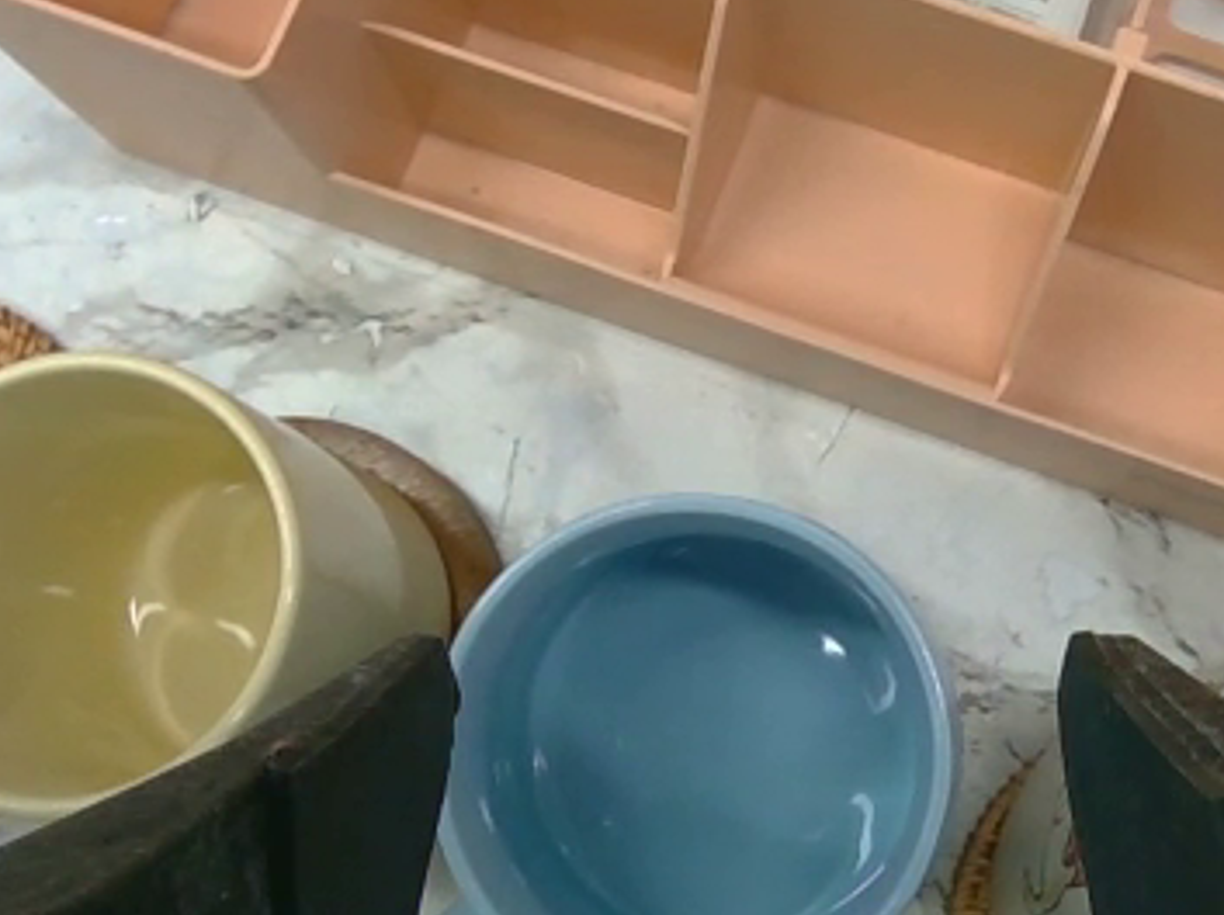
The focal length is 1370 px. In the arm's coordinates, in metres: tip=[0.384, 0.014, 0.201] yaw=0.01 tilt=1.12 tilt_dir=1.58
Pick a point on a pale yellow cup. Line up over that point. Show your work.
Pale yellow cup: at (98, 563)
Where the gripper would land: (778, 745)
Offset right in the picture ≈ -0.152 m
Offset up in the picture ≈ 0.041 m
Picture right, in the arm's axes = (cos(yaw), sin(yaw)) = (cos(0.01), sin(0.01)) = (1.000, 0.010)
Picture up, in the arm's axes = (-sin(yaw), cos(yaw)) = (-0.010, 1.000)
Move = offset right × picture right + offset up × picture up = -0.152 × (1.000, 0.010) + 0.041 × (-0.010, 1.000) = (-0.152, 0.039) m
Target = tip + move = (0.384, 0.014) + (-0.152, 0.039) = (0.232, 0.053) m
Length of the move = √((-0.152)² + 0.039²) = 0.157 m
Lined up before moving (within 0.02 m)? 0.157 ≥ 0.02, so no
